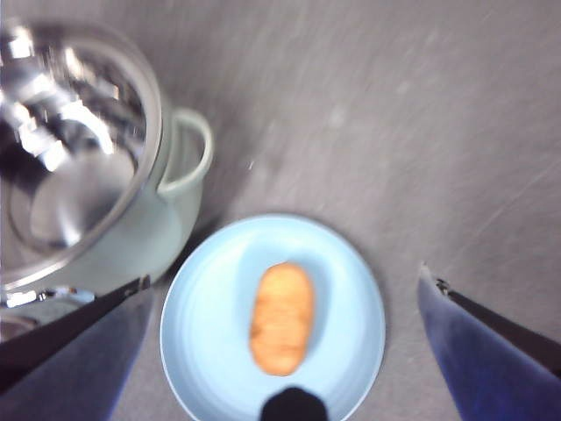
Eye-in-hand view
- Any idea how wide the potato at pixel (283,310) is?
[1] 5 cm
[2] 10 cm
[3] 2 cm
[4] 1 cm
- [1] 5 cm
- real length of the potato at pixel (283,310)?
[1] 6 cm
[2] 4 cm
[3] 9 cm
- [3] 9 cm
